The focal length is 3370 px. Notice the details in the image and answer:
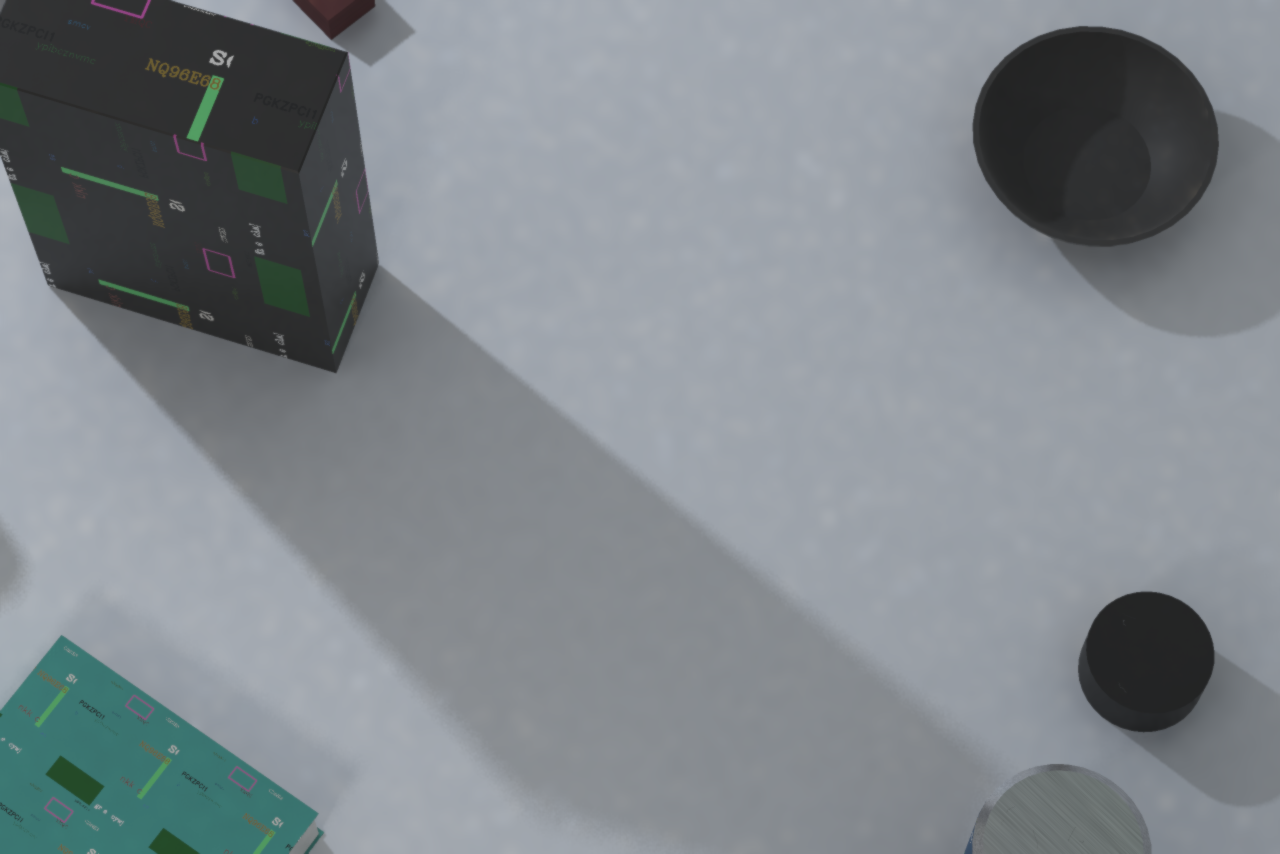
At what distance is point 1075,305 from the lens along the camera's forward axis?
1596 millimetres

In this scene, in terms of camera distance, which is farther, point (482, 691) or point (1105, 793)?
point (482, 691)

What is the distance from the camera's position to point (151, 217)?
1477 mm

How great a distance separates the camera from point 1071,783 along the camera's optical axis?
1.393 meters

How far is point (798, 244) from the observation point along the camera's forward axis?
5.271ft

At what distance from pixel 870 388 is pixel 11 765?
431mm

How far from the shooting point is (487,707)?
151.8cm

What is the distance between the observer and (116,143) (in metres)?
1.416

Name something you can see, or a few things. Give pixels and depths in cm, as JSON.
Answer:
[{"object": "bowl", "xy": [1095, 136], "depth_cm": 162.5}]

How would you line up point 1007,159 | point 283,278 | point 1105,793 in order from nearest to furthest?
point 1105,793 < point 283,278 < point 1007,159

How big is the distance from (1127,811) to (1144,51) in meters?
0.409

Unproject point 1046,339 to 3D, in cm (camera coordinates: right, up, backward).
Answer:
(19.2, 4.1, -158.9)

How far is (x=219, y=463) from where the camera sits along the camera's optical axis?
156.1 centimetres

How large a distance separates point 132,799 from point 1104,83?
57.7 centimetres

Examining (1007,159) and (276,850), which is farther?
(1007,159)

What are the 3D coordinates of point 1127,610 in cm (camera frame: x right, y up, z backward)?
(21.8, -8.2, -150.8)

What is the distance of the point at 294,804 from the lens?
146.7cm

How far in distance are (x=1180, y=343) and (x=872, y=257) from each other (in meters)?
0.151
